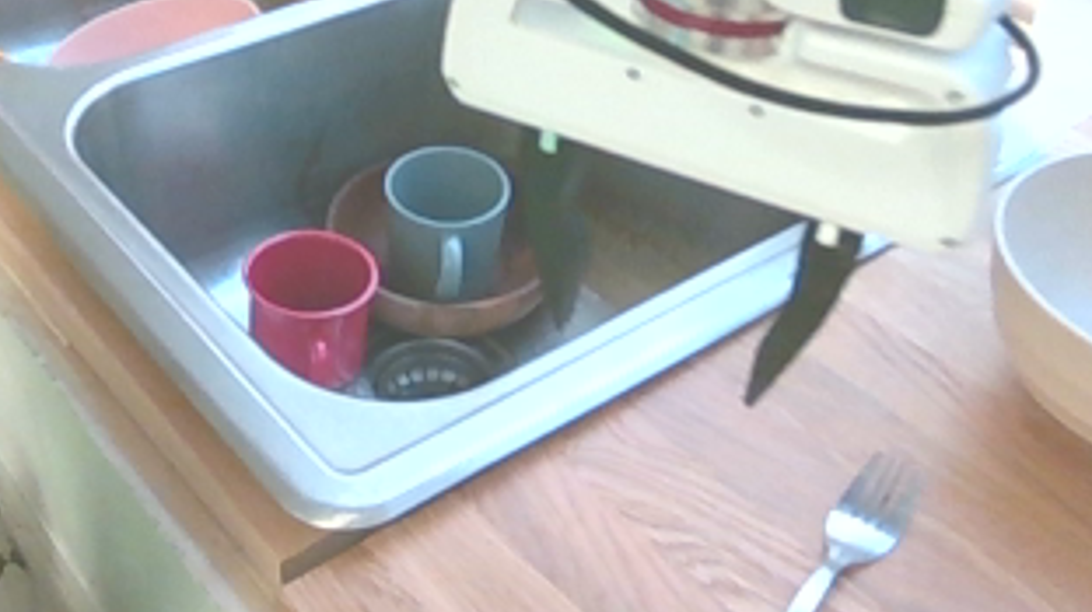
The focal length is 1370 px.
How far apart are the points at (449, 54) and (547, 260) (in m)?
0.095
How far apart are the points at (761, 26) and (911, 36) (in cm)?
4.8
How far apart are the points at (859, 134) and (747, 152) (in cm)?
3.9
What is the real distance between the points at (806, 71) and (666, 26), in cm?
4.9
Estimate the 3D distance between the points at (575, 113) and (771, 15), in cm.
8.7
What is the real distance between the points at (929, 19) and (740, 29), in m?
0.059
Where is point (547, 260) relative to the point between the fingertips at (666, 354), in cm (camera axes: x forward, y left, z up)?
-0.4, 4.9, 3.8
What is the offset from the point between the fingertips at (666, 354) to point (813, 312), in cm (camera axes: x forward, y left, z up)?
-6.1, -3.9, 2.2
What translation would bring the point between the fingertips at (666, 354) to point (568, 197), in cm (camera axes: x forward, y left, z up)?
-2.5, 4.3, 6.3
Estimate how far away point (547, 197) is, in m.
0.534
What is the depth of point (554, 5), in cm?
48.5
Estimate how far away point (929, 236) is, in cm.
44.6
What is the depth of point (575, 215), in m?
0.530
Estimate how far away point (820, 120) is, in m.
0.448
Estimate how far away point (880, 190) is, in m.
0.448
